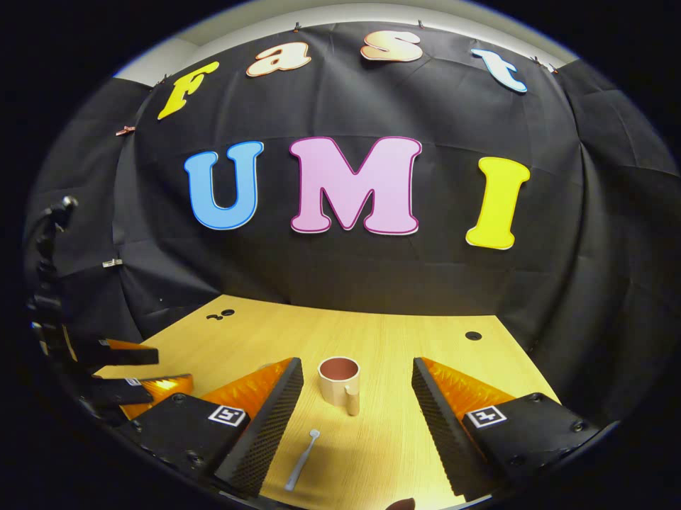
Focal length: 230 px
Seen from the camera, pixel (311, 185) lies at a depth of 24 inches.
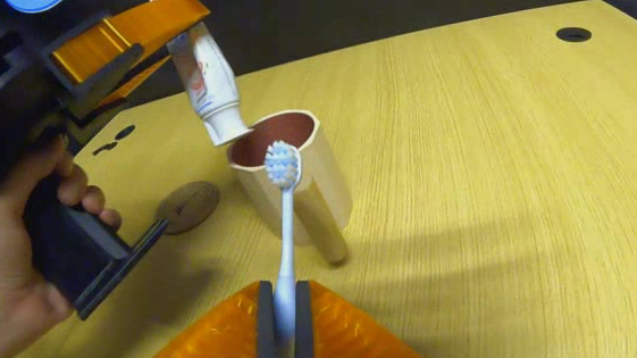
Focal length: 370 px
Seen from the camera, pixel (376, 28) lies at a depth of 21 inches.
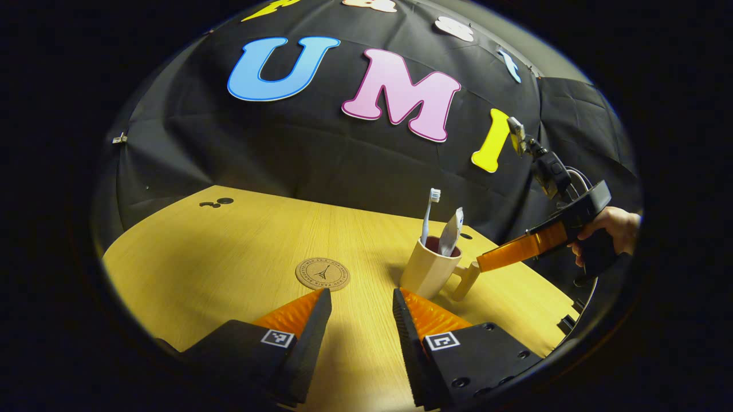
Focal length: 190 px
Seen from the camera, pixel (388, 339) lies at a depth of 7 inches.
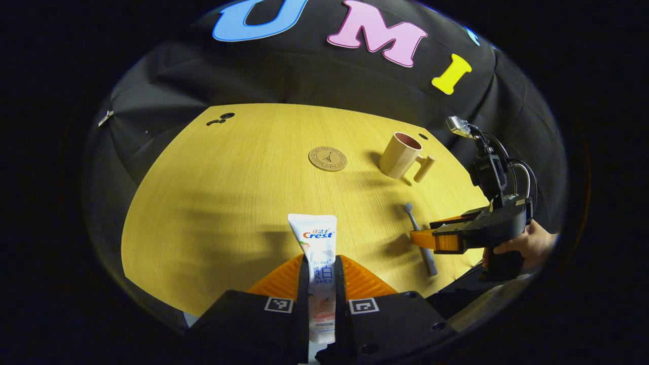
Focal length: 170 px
Seen from the camera, pixel (266, 82) lies at a depth of 18 inches.
